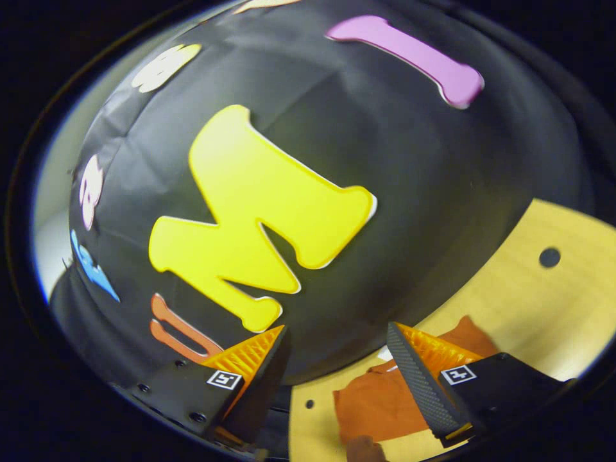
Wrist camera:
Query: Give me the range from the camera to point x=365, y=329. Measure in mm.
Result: 408 millimetres
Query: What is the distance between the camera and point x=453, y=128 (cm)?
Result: 23 centimetres
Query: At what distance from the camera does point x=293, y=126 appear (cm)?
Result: 26 centimetres
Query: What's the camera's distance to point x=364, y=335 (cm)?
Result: 42 centimetres
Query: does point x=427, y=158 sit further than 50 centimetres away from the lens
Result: no
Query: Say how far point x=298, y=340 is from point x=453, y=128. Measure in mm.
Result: 568 millimetres
